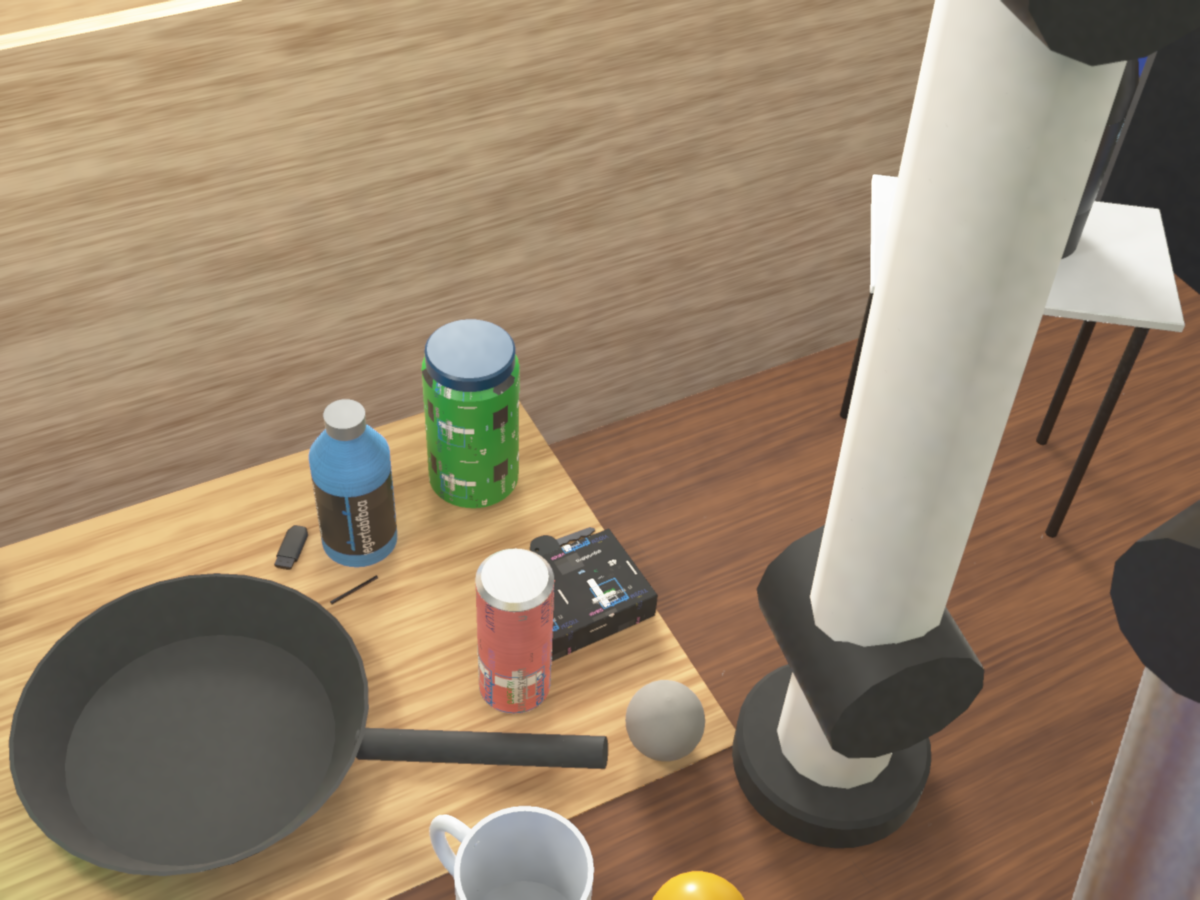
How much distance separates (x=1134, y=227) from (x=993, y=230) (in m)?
0.510

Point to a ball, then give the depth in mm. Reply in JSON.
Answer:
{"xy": [665, 720], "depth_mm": 960}

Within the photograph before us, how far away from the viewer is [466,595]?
3.577 ft

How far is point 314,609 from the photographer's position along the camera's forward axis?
1.023m

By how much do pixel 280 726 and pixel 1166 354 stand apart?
0.882m

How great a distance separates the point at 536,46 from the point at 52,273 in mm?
477

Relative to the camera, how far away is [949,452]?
700 mm

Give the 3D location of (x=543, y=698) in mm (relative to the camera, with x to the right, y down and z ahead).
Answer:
(-41, 182, 1019)

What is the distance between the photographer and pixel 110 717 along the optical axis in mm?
997

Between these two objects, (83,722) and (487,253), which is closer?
(83,722)

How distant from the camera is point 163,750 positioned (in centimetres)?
98.1

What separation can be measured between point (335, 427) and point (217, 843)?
297 mm

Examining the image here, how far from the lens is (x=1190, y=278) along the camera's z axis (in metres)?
2.117

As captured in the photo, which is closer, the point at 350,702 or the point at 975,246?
the point at 975,246

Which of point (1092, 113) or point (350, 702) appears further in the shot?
point (350, 702)

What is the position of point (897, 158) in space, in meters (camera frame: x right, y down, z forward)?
(0.351, -0.344, 1.643)

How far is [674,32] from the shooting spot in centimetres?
135.4

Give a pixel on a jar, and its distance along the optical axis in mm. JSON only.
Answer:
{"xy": [471, 413], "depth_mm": 1062}

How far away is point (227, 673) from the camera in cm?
102.7
